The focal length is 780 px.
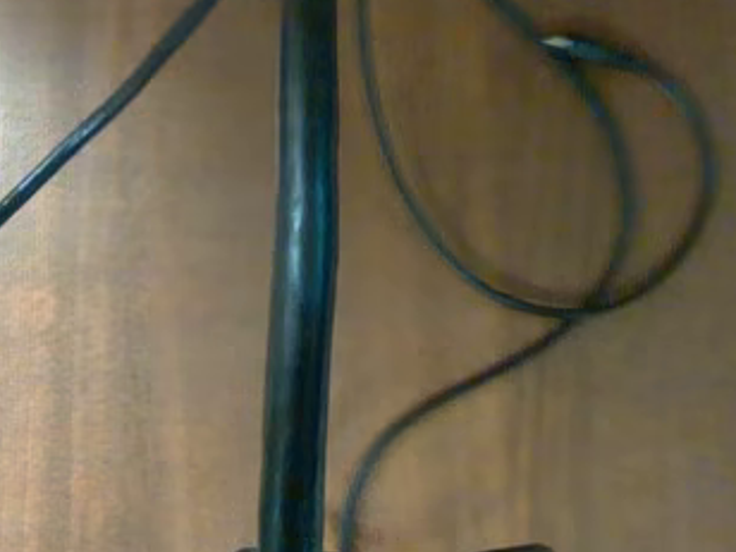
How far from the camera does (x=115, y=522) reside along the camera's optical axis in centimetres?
37.9

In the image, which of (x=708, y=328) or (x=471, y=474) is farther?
(x=708, y=328)

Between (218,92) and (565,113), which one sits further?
(565,113)

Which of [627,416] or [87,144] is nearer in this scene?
[87,144]

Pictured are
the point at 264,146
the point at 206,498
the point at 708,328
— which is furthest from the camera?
the point at 708,328

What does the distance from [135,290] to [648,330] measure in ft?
0.93

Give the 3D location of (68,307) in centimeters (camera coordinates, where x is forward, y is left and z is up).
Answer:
(39.0, 15.5, -1.6)

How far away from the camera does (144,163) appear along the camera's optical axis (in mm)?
407

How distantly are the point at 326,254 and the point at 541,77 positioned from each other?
401mm

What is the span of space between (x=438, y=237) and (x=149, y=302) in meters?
0.16

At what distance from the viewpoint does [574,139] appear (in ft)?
1.49

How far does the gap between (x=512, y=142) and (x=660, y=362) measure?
0.487ft

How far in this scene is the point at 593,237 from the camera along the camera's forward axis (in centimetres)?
44.8

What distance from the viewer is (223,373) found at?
0.40 m

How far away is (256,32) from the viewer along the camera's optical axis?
16.84 inches

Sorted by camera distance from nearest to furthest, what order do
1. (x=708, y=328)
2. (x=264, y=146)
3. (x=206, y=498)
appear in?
(x=206, y=498), (x=264, y=146), (x=708, y=328)

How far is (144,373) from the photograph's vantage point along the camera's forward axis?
39.2 centimetres

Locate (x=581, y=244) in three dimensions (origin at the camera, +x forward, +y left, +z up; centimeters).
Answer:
(44.6, -11.8, 1.7)

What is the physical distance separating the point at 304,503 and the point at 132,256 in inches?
13.45

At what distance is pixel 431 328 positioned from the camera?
1.390ft

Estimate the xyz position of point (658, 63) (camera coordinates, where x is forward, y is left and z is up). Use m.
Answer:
(0.470, -0.167, 0.122)

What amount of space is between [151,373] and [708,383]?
30.8cm

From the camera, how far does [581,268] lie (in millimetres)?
444
